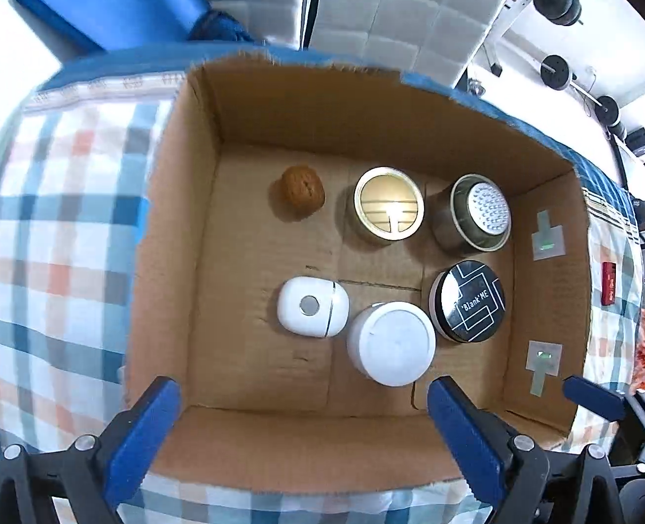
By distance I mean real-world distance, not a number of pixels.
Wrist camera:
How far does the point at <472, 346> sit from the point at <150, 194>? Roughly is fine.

roughly 30 centimetres

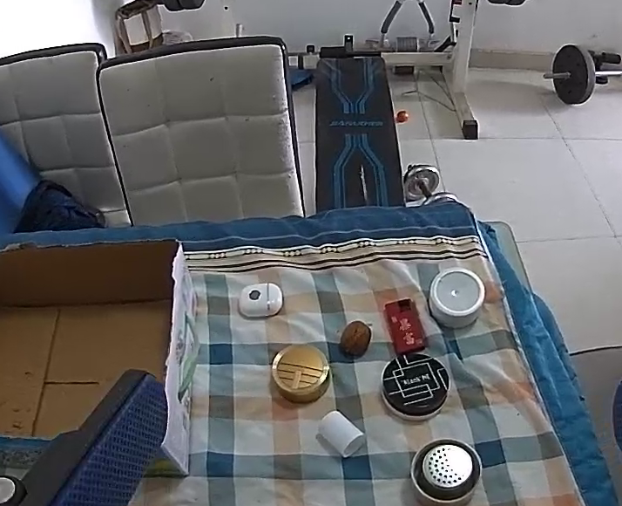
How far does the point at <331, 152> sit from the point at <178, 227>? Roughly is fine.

roughly 113 centimetres

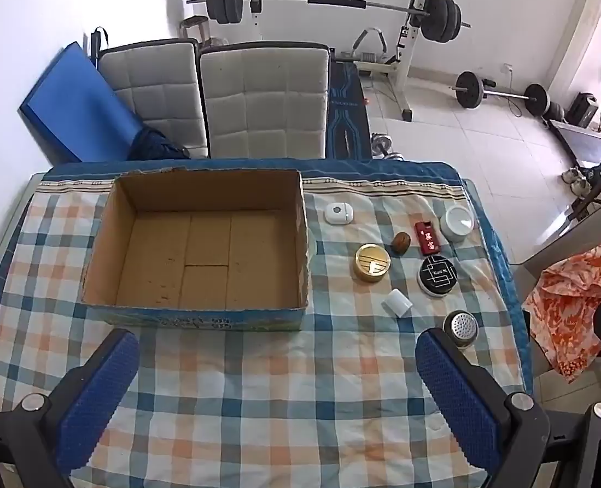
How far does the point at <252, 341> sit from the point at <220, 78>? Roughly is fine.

roughly 76 centimetres

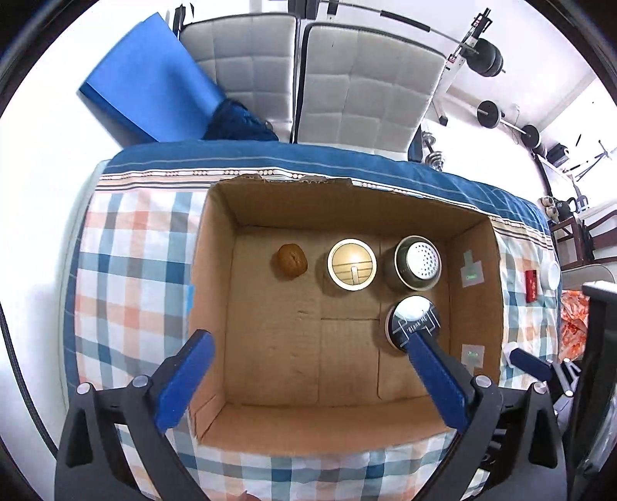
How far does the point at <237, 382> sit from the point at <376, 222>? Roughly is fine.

roughly 27 centimetres

